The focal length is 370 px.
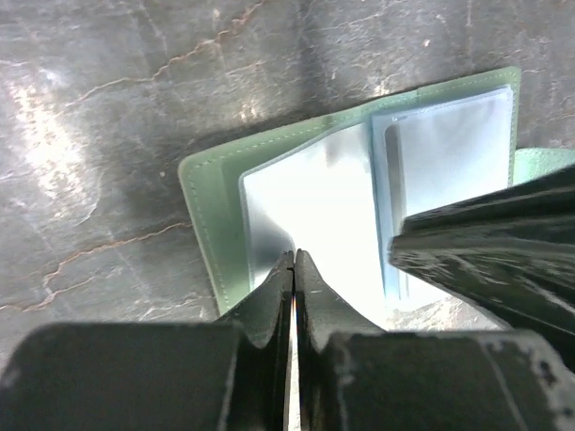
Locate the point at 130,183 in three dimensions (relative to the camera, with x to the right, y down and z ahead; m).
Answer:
(-0.053, -0.011, 0.125)

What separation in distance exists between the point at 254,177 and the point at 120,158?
4.6cm

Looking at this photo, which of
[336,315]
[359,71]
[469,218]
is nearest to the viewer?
[336,315]

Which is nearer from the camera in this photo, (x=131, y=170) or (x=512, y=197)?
(x=512, y=197)

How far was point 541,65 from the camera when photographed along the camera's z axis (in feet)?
0.575

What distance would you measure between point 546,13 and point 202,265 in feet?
0.630

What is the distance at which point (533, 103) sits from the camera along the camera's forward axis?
0.181 metres

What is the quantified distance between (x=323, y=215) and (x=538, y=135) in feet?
0.430

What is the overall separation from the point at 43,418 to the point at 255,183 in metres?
0.114

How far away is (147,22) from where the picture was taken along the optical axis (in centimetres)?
11.2

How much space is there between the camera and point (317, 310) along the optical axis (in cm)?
8.8

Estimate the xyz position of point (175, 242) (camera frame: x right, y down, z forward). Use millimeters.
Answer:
(-41, 10, 137)

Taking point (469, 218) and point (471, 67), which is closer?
point (469, 218)

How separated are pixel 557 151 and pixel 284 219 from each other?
146 millimetres

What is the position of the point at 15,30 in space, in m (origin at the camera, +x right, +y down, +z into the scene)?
(-0.074, -0.051, 0.102)

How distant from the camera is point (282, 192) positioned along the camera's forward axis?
144 millimetres

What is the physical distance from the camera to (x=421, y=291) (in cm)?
17.2

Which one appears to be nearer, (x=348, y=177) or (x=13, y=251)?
(x=13, y=251)

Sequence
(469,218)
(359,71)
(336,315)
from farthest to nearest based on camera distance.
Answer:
(359,71) > (469,218) > (336,315)

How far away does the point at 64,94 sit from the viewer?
0.110m

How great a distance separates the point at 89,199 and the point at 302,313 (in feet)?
0.267

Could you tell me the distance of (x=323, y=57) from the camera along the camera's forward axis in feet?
0.442

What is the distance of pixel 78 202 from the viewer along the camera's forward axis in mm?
121
